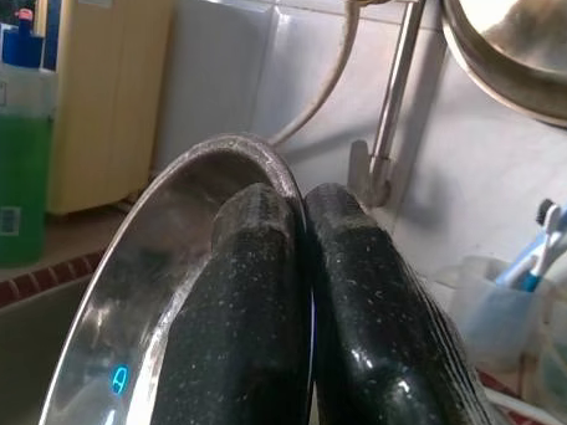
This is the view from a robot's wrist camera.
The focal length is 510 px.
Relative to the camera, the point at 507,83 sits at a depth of 0.41 m.
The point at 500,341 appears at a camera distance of 0.44 m.
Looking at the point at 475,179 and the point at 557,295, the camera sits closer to the point at 557,295.
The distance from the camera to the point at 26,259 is 0.44 m.
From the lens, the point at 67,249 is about 0.49 m away.
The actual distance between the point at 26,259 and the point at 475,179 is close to 0.42 m.
